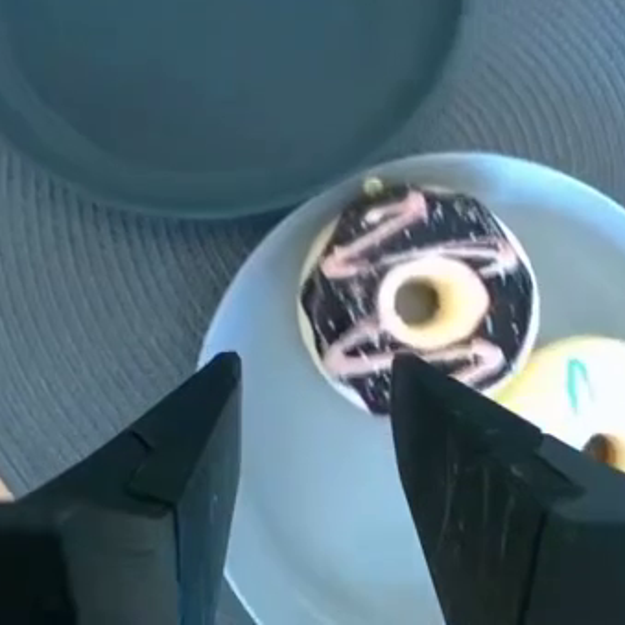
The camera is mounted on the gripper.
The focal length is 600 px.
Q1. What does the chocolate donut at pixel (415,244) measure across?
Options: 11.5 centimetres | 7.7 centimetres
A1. 7.7 centimetres

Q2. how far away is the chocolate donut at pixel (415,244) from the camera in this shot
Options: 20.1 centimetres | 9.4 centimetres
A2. 20.1 centimetres

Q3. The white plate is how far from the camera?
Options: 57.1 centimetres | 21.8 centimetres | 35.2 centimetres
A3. 21.8 centimetres

